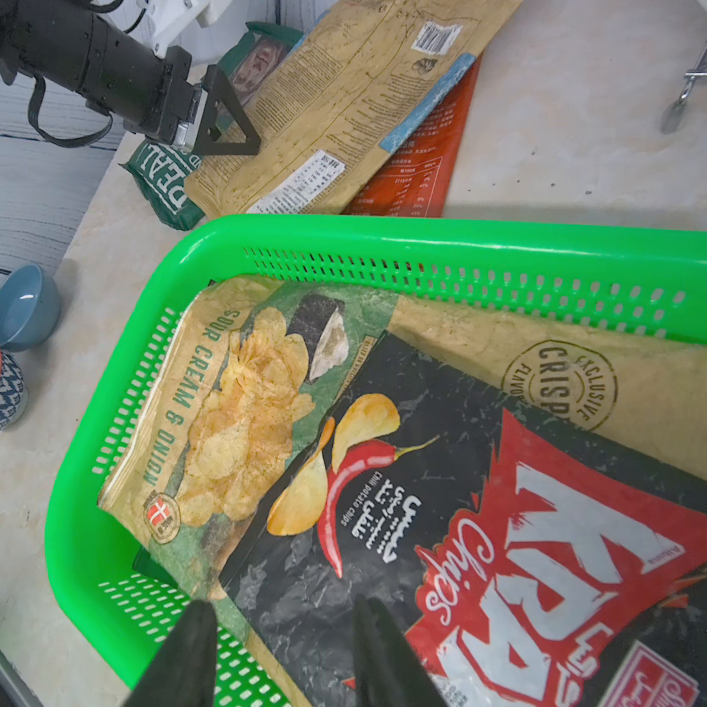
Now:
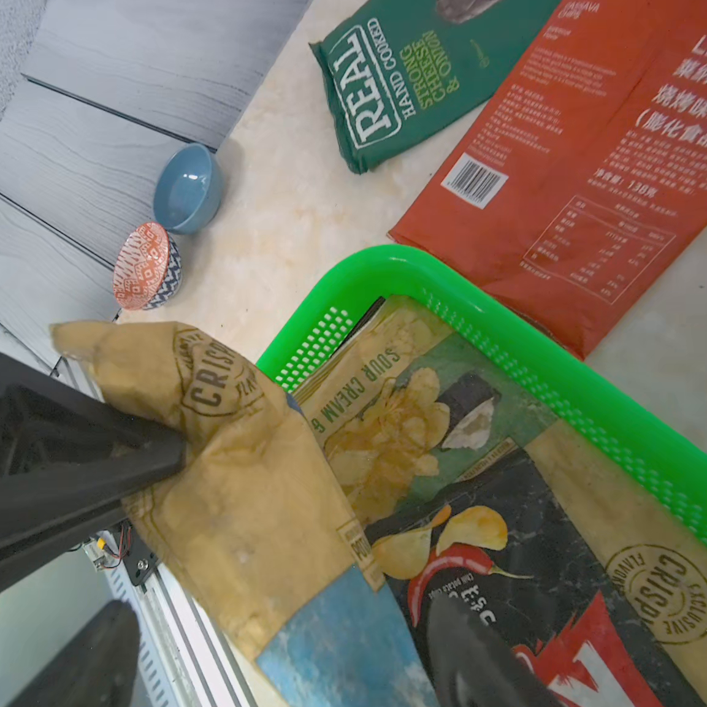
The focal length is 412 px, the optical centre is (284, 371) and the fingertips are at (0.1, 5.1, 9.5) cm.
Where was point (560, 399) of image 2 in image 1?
[396, 267]
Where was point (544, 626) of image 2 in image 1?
[472, 475]
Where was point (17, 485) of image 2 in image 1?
out of view
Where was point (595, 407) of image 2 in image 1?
[427, 257]
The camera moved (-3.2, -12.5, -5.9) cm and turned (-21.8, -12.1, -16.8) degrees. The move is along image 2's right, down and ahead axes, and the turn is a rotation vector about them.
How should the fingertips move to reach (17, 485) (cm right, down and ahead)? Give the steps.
Match in image 1: out of view, so can't triangulate
Depth by eye ~ 11.9 cm
Right of the camera ~ -7.7 cm
Down from the camera ~ 3.0 cm
Offset = (right, down, depth) - fingertips = (-7.7, 3.0, 11.9) - (0.1, 5.1, 9.5) = (-7.8, -2.1, 2.4) cm
Between the fingers? no
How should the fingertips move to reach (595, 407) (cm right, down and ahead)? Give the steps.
Match in image 1: (427, 257)
Lens distortion: small
Corrected for the turn = (427, 257) rotated by (21.8, 12.1, 16.8) degrees = (641, 113)
Disparity in y = 113 - 407 = -294 px
Pixels from centre = 113 - 371 = -258 px
Depth = (focal length * move down - pixels from centre * move ahead) / disparity = (412 * (-12.5) - (-258) * (-5.9)) / (-294) = (-5150 - 1522.2) / (-294) = -6672.2 / (-294) = 22.7 cm
Right of the camera ~ 17.1 cm
Down from the camera ~ 1.8 cm
Offset = (right, down, depth) - fingertips = (17.1, 1.8, 22.7) - (0.1, 5.1, 9.5) = (17.0, -3.3, 13.2) cm
Between the fingers? no
